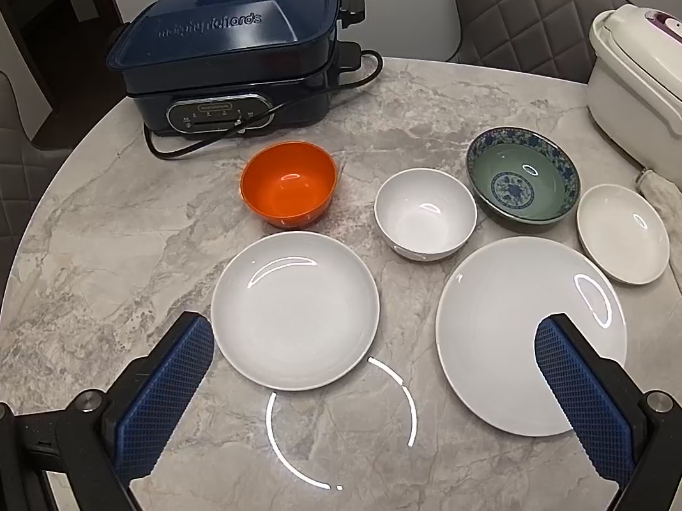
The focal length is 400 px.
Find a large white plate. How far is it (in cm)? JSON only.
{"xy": [513, 326], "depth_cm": 39.1}
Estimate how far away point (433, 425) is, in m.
0.334
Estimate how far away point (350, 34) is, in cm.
98.9
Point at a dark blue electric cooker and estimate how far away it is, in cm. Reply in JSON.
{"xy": [233, 51], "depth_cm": 42.0}
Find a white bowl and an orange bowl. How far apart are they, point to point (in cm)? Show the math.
White bowl: pixel (425, 212), depth ~ 46.8 cm
Orange bowl: pixel (288, 182), depth ~ 47.7 cm
Gap across the image ~ 16.7 cm
Depth gap = 47.7 - 46.8 = 0.9 cm
Straight-line distance = sqrt(gap across the image**2 + depth gap**2) = sqrt(16.7**2 + 0.9**2) = 16.7 cm
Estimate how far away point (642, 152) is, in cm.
48.1
